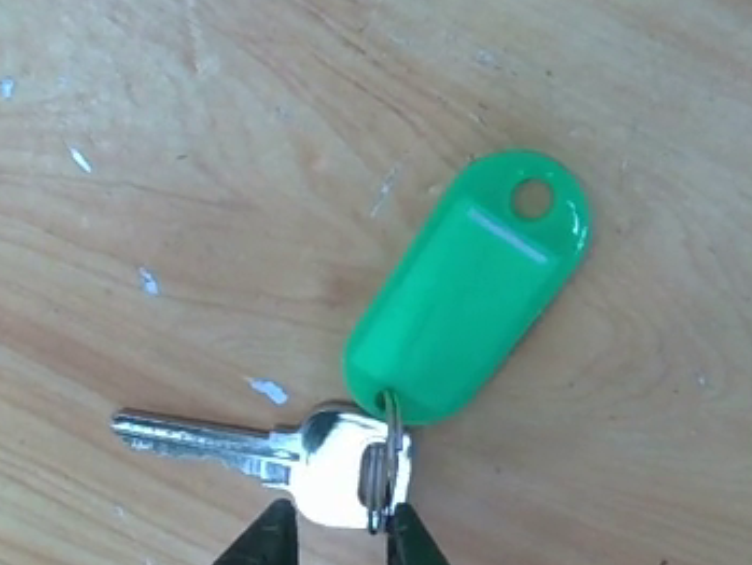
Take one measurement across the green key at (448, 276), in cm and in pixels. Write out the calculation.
True span ≈ 2.2 cm
Endpoints: (407, 249), (525, 328)
Apparent span = √((525 - 407)² + (328 - 249)²) = 142 px
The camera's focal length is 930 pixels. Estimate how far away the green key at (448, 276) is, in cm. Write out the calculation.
Distance = focal length × true span / apparent span = 930 × 2.2 / 142 = 14.4 cm
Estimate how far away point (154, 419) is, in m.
0.161
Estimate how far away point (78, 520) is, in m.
0.174
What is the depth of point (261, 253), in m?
0.144
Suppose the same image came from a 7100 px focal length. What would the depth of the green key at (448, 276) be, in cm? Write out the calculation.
Distance = focal length × true span / apparent span = 7100 × 2.2 / 142 = 110.0 cm
